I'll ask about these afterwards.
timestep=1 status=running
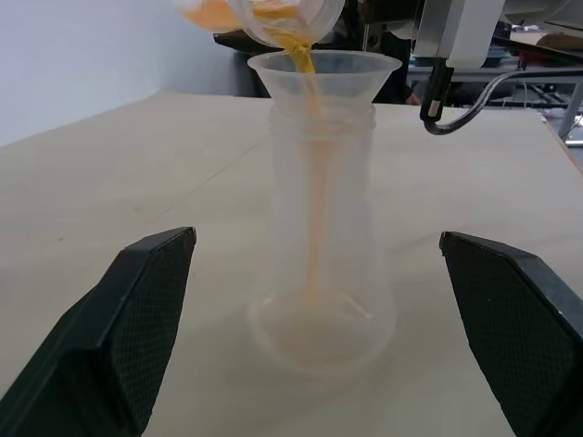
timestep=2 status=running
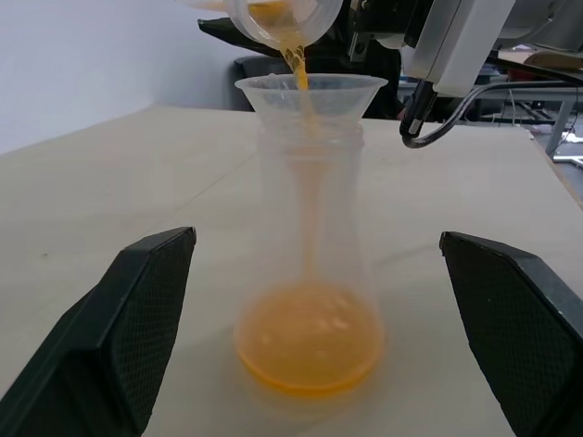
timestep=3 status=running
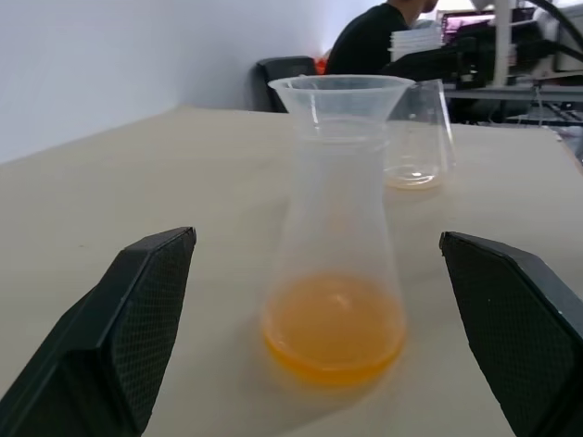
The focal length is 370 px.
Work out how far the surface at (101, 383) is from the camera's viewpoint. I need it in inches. The range from the camera to the surface at (101, 383) is 2.3 in.
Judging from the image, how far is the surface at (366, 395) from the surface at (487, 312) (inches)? The Euclidean distance from the surface at (366, 395) to the surface at (487, 312) measures 5.0 in.
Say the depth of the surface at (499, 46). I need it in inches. As far as I can tell, the surface at (499, 46) is 11.0 in from the camera.
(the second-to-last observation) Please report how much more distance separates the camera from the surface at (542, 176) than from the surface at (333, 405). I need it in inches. Relative to the surface at (333, 405), the surface at (542, 176) is further back by 10.9 in.
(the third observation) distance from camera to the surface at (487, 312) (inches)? Seen from the camera, the surface at (487, 312) lies at a depth of 3.1 in.
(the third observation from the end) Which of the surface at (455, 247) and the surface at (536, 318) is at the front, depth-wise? The surface at (455, 247) and the surface at (536, 318) differ in depth, and the closer of them is the surface at (536, 318).
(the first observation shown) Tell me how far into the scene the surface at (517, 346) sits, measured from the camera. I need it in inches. The surface at (517, 346) lies at roughly 2.7 in from the camera.
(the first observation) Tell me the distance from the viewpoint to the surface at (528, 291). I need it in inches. The distance from the camera to the surface at (528, 291) is 2.6 in.
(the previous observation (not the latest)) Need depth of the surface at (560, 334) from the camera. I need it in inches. The surface at (560, 334) has a depth from the camera of 2.4 in.
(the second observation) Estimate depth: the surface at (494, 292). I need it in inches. Looking through the camera, the surface at (494, 292) is about 3.0 in away.
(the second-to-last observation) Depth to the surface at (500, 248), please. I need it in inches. The depth at the surface at (500, 248) is 3.1 in.
